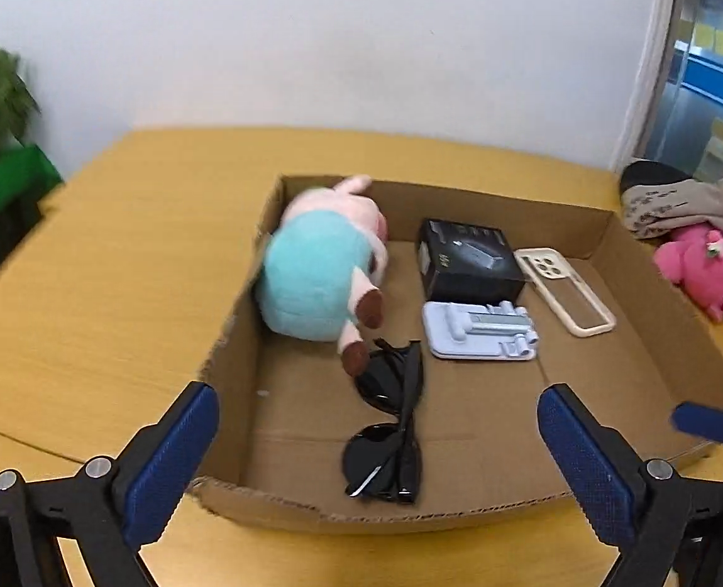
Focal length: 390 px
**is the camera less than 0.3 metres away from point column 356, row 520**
Yep

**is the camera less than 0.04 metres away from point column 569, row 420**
Nope

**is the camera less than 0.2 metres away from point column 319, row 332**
Nope

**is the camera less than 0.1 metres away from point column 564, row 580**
Nope

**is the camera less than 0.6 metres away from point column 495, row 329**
Yep

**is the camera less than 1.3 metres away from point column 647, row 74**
Yep

